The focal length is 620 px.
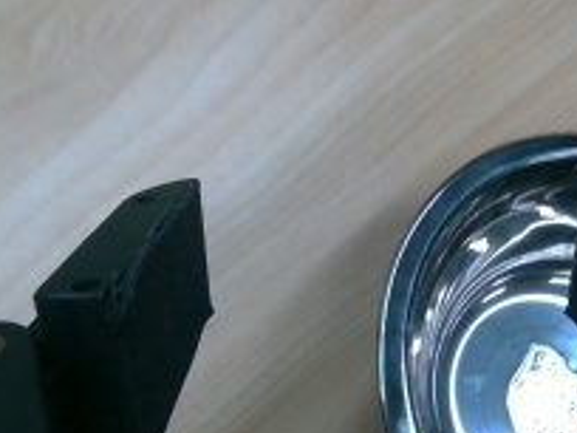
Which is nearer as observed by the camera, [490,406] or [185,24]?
[490,406]

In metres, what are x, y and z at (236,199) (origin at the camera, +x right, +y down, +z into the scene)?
(-0.016, -0.005, 0.206)

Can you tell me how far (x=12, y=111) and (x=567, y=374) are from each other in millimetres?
198

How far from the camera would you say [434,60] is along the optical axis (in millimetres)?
243

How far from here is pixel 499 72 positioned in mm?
245

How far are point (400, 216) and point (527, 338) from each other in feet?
0.192

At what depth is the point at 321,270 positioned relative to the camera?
0.651 feet

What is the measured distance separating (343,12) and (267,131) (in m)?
0.066

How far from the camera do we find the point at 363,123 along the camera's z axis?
0.741 feet

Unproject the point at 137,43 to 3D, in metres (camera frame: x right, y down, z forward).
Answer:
(-0.053, -0.061, 0.229)

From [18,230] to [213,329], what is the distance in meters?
0.066

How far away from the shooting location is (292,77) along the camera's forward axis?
9.09 inches

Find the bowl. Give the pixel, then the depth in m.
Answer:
(493, 332), 0.188 m

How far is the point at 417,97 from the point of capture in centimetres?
23.4

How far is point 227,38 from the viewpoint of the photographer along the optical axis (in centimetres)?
23.5

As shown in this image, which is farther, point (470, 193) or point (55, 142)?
point (55, 142)

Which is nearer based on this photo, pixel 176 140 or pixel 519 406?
pixel 519 406

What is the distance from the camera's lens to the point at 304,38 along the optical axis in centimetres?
24.0
